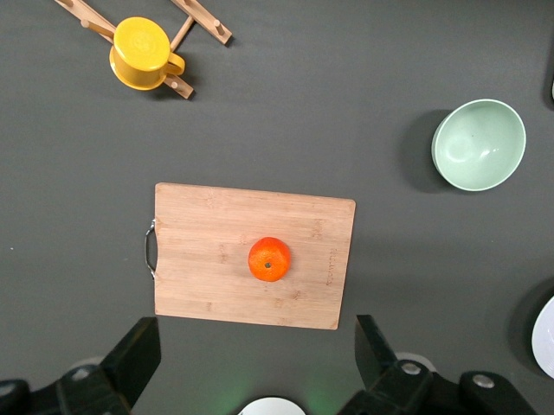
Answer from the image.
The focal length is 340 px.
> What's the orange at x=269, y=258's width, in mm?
about 67 mm
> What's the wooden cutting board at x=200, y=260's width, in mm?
about 326 mm
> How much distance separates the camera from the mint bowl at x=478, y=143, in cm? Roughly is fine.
about 54 cm
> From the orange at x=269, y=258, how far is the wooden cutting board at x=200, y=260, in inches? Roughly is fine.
about 5 in
